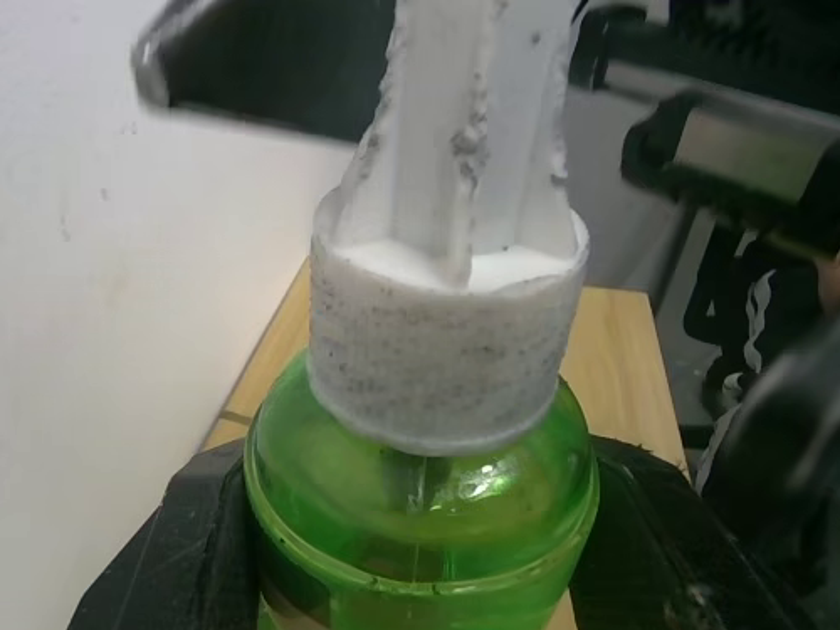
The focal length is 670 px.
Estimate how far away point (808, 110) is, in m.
0.09
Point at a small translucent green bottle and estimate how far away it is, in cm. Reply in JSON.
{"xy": [417, 572], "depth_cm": 6.5}
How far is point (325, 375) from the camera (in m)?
0.06
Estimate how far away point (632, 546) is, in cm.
6.9
